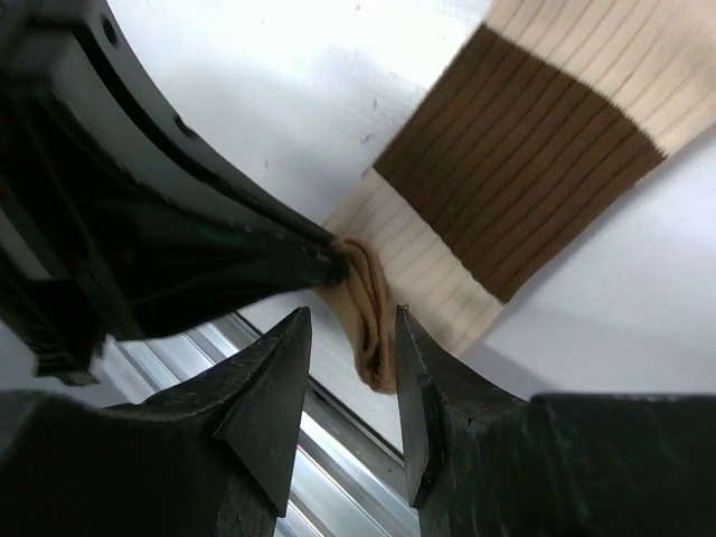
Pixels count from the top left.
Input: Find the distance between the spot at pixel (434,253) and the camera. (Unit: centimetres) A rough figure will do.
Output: approx. 17 cm
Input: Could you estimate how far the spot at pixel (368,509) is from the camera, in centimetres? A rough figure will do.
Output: approx. 20 cm
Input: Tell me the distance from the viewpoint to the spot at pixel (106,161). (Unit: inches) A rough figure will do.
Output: approx. 4 in
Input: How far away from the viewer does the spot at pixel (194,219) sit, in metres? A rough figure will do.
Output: approx. 0.13 m
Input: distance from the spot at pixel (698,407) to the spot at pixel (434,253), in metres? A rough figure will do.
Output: approx. 0.14 m
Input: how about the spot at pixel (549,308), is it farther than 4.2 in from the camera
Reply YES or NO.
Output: YES
